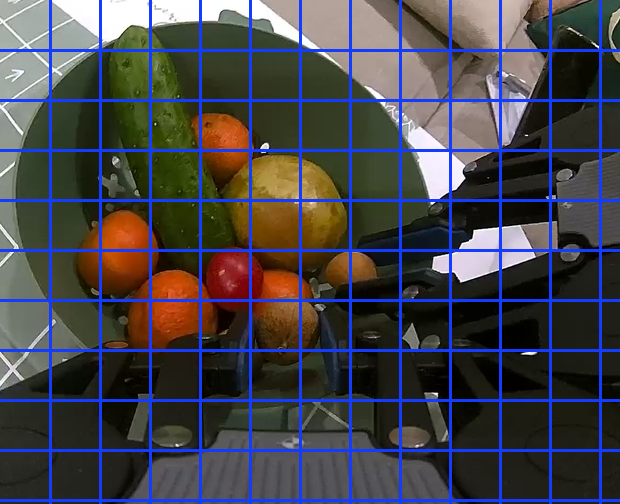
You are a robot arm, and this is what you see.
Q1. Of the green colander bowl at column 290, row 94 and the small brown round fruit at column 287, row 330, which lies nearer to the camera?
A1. The nearer one is the small brown round fruit.

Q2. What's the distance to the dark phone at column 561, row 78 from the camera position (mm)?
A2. 323 millimeters.

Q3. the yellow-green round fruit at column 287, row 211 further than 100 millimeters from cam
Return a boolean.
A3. True

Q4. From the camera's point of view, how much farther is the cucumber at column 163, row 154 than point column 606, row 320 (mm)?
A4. Approximately 82 millimeters.

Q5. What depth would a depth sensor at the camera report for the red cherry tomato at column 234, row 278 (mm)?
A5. Looks like 177 millimeters.

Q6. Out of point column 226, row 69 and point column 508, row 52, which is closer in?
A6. Looks like point column 226, row 69.

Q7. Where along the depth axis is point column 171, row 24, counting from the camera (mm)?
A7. Its depth is about 180 millimeters.

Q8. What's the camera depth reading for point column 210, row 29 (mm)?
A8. Roughly 194 millimeters.

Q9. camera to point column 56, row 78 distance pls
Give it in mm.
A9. Close to 227 millimeters.

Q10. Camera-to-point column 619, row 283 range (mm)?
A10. 92 millimeters or so.

